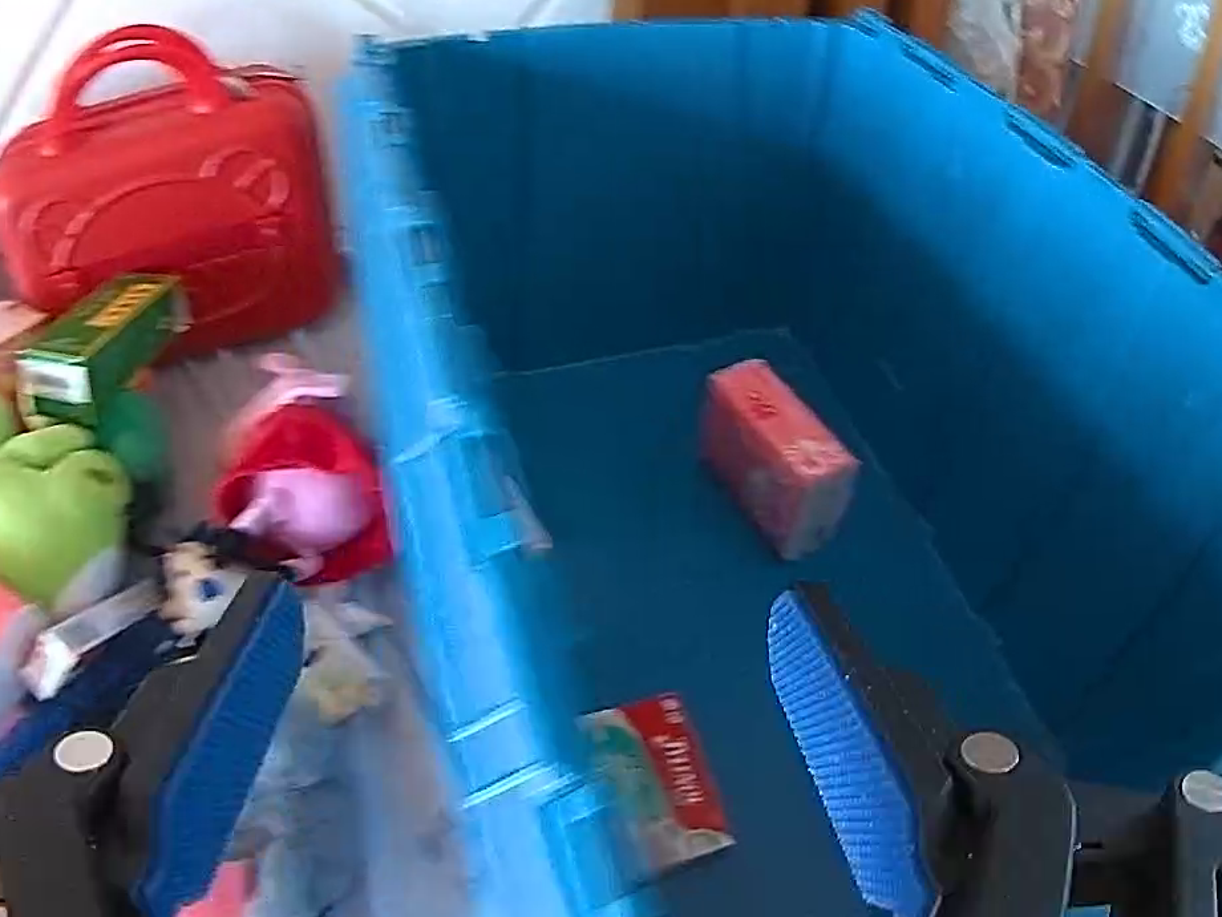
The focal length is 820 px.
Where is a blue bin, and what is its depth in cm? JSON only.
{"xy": [427, 488], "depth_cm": 23.6}
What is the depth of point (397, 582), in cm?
51.9
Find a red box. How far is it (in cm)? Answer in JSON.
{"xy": [779, 461], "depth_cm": 50.7}
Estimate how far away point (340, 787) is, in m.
0.38
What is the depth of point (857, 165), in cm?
59.3
